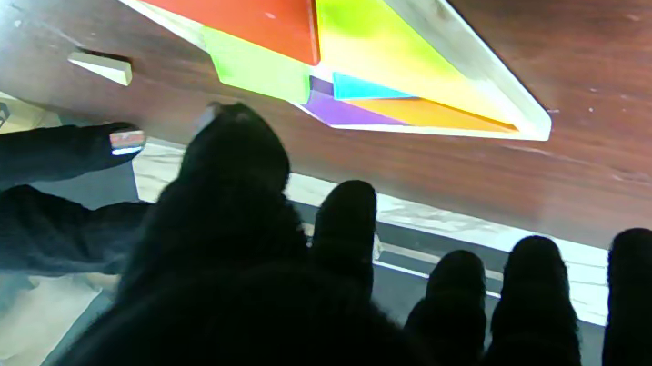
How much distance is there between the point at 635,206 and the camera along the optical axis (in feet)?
0.972

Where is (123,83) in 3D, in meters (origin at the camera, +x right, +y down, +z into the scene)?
(-0.152, -0.077, 0.399)

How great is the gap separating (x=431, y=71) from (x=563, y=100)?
0.199ft

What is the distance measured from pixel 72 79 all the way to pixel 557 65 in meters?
0.451

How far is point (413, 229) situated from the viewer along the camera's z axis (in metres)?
0.540

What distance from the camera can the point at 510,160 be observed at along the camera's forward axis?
0.968ft

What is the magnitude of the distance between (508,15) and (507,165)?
0.542ft

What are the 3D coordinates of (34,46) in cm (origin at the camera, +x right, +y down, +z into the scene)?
(-22.8, -10.9, 42.0)

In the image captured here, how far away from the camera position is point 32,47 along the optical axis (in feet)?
1.407

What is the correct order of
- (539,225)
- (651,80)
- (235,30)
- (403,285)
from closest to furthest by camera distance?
(651,80) < (235,30) < (539,225) < (403,285)

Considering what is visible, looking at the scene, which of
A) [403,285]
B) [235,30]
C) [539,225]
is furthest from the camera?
[403,285]

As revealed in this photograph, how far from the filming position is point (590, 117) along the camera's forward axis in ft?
0.683

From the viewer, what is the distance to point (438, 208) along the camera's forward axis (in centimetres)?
50.3

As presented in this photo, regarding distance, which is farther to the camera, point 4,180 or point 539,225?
point 539,225

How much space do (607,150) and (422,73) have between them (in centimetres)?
10.9

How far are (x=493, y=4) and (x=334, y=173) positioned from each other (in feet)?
1.165

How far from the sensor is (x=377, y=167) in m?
0.422

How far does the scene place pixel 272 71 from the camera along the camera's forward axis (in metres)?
0.261

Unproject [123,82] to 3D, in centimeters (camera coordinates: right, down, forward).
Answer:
(-15.2, -7.8, 39.9)

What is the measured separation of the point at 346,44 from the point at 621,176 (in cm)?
17.6

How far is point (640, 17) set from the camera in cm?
13.7

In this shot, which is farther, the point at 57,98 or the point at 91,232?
the point at 57,98

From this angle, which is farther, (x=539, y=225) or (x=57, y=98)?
(x=57, y=98)
